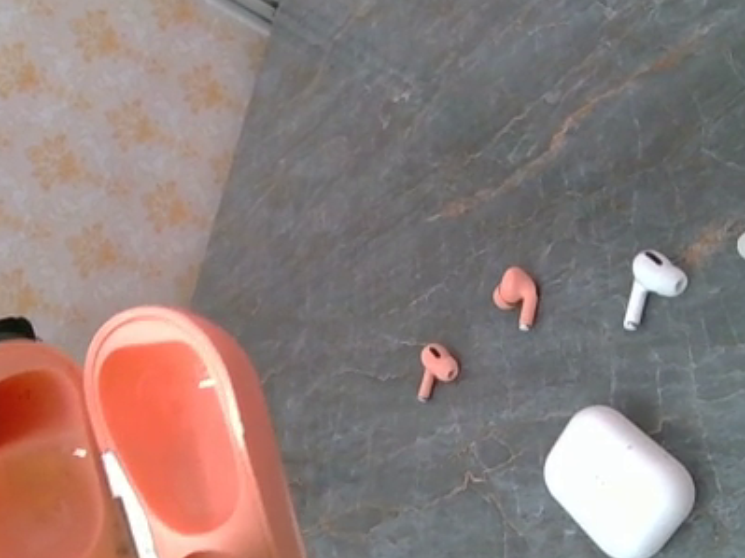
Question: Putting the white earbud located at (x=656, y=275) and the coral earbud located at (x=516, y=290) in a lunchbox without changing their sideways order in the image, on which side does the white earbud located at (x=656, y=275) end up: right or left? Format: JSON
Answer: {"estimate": "right"}

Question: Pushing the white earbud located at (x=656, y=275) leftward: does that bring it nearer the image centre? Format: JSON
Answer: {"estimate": "yes"}

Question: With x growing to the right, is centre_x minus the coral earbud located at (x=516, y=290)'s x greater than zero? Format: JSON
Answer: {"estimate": "no"}

